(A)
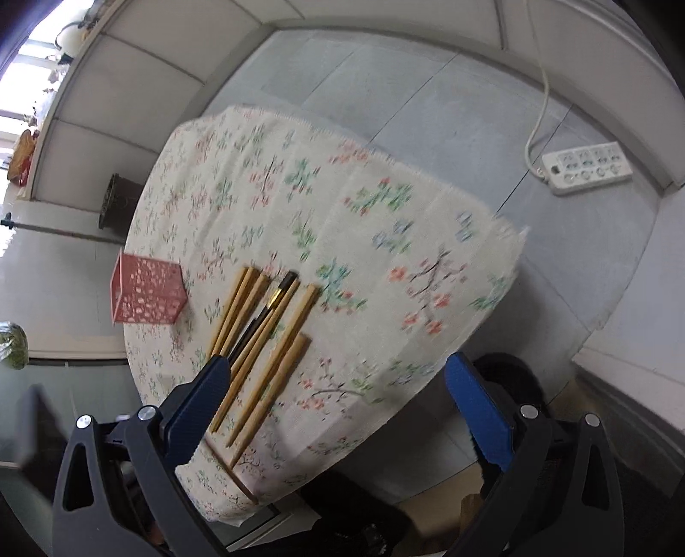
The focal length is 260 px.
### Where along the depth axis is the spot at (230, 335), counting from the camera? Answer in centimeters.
26 cm

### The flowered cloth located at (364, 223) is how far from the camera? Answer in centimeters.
20 cm

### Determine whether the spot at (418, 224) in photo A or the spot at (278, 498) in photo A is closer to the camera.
The spot at (418, 224) in photo A

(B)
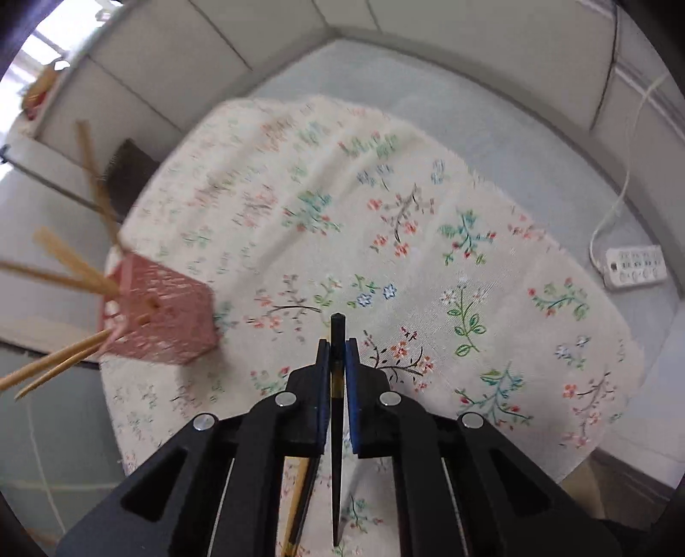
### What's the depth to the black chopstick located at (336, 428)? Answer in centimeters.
13 cm

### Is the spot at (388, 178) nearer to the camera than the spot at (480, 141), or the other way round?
The spot at (388, 178)

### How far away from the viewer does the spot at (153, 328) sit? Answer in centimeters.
15 cm

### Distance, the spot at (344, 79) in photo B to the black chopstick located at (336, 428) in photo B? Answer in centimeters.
91 cm

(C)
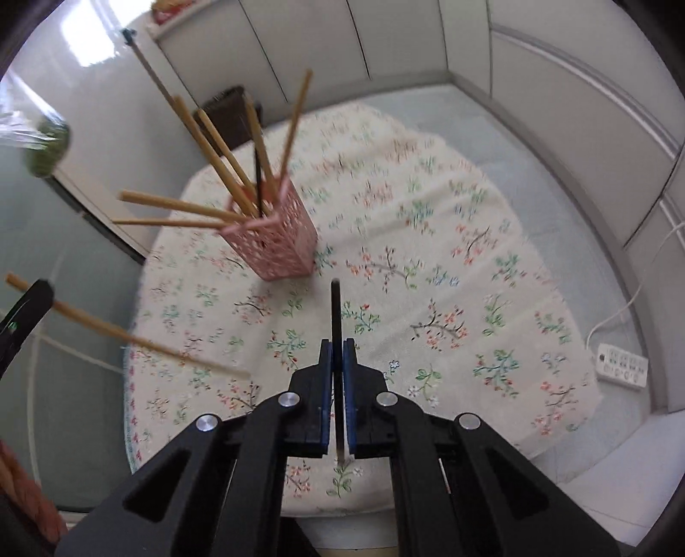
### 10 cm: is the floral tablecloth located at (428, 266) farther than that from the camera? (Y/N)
Y

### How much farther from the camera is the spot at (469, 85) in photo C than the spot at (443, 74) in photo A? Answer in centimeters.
40 cm

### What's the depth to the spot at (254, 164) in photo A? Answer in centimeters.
28 cm

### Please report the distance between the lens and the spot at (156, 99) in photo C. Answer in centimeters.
64 cm

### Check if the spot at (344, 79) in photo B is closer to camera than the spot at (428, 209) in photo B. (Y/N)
N

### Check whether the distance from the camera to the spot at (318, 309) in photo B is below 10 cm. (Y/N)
N

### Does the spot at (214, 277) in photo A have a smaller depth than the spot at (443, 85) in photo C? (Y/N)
Y

